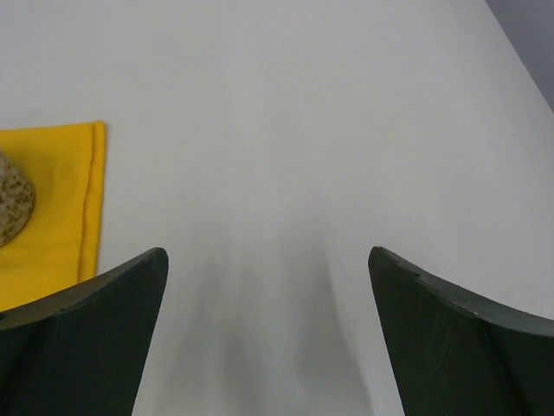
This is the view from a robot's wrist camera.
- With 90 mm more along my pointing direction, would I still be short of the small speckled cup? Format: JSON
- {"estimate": false}
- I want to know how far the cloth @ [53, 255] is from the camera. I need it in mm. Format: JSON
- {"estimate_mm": 200}
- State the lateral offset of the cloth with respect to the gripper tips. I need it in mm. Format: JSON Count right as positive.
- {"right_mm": -130}
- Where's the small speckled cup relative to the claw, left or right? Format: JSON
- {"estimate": "left"}
